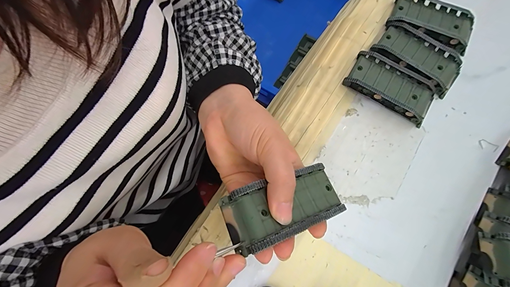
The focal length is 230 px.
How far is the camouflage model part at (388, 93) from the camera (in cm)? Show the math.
Edges: (352, 67), (428, 110)
True size ≈ 9.7 cm
Size in pixels = √((428 − 352)² + (110 − 67)²) = 87 px
Distance from the camera = focal length × true size ÷ size in pixels = 230 × 9.7 ÷ 87 = 25.6 cm
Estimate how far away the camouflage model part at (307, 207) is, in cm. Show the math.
Edges: (215, 256), (338, 198)
True size ≈ 10.3 cm
Size in pixels = √((338 − 215)² + (256 − 198)²) = 136 px
Distance from the camera = focal length × true size ÷ size in pixels = 230 × 10.3 ÷ 136 = 17.4 cm
